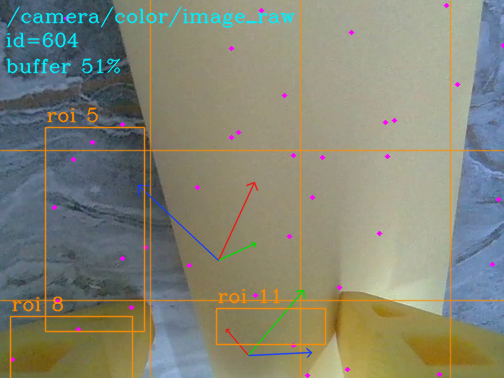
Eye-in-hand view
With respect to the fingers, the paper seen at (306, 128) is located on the right.
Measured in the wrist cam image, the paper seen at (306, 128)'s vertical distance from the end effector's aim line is 4 cm up.
